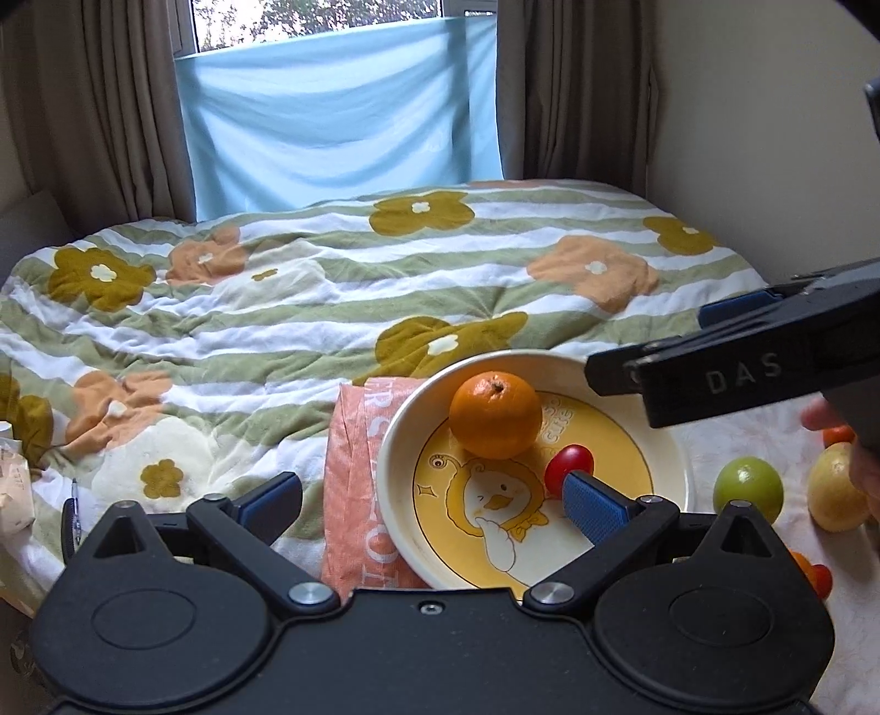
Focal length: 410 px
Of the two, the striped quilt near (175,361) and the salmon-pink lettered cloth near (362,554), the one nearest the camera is the salmon-pink lettered cloth.
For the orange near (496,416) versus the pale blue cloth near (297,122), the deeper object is the pale blue cloth.
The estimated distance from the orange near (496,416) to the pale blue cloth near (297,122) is 54.1 inches.
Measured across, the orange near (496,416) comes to 2.4 inches.
